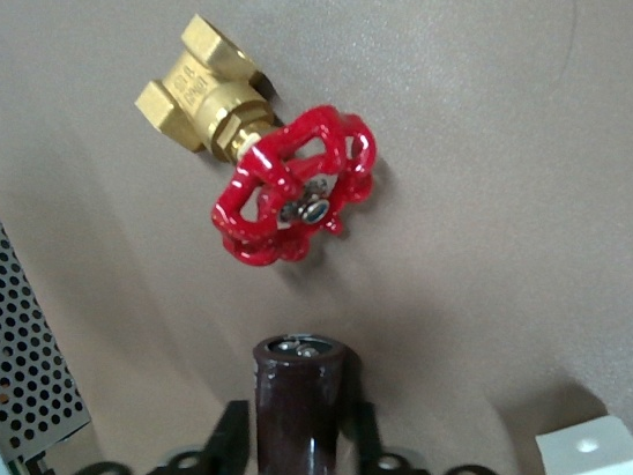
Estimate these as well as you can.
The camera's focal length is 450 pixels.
To aim at the electrolytic capacitor near (299,442), where should the TCP go, across and up or down?
Answer:
The move is 2 mm right and 14 mm up.
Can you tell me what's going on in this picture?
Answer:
A brass valve with a glossy red handwheel lies on a plain grayish-beige surface, with a dark brown cylinder below it and metal parts at the edges.
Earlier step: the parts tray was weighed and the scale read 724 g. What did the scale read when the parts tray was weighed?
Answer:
The scale read 724 g.
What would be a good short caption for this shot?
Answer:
Workbench parts seen from a robot's wrist
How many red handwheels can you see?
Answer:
Just one
How far do I need to slide sideways to line up with the white bracket near (589,459)?
Answer:
My estimate is 84 mm right.
Should the gripper go up or down in the onboard camera view so it's aimed squarely at the brass valve near (289,199)?
Answer:
In the picture, up.
